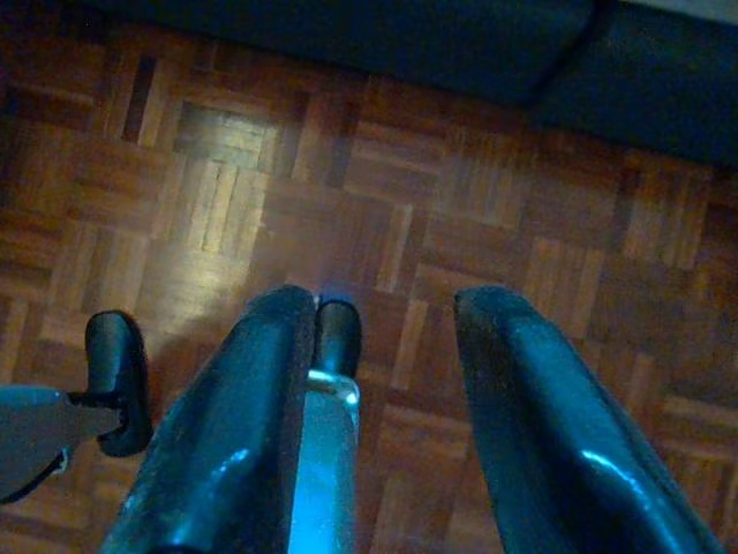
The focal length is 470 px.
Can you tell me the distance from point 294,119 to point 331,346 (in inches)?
12.94

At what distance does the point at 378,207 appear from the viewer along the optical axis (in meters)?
0.672

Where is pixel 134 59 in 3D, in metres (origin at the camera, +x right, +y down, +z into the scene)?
(-0.346, -0.314, 0.659)

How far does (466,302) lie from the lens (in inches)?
3.79

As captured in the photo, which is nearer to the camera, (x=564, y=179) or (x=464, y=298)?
(x=464, y=298)

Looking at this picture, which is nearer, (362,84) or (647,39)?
(647,39)

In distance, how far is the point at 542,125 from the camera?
0.668 metres

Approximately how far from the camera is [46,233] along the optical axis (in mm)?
675

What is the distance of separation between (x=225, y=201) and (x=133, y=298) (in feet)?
0.651

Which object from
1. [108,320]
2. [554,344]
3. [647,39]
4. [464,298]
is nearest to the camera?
[554,344]

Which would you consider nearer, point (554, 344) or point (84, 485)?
point (554, 344)

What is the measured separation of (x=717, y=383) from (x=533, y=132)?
46.6 cm

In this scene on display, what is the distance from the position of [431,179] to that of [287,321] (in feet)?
2.032

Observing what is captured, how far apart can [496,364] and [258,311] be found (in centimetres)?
4.1

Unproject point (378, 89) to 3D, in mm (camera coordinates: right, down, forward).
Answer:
(8, -269, 662)

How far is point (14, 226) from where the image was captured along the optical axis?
0.676 m

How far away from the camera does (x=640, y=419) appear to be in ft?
2.285

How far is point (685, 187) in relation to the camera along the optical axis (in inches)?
26.53

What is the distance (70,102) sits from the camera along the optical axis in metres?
0.665

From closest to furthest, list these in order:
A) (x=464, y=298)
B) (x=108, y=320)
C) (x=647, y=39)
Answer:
1. (x=464, y=298)
2. (x=647, y=39)
3. (x=108, y=320)

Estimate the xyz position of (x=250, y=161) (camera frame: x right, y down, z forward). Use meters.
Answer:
(-0.178, -0.167, 0.667)

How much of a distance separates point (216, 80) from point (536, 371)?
0.710 metres

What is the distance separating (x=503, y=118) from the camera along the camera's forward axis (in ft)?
2.180
